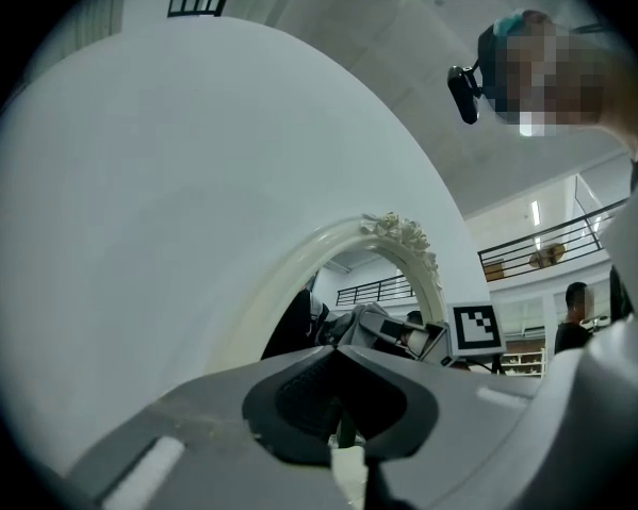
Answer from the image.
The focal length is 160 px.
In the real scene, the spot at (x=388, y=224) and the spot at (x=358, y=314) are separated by 0.18 metres, point to point.
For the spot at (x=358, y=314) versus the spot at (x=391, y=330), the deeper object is the spot at (x=358, y=314).
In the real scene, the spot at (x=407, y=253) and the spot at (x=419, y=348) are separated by 0.24 metres, point to point.
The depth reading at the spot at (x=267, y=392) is 0.05 metres.
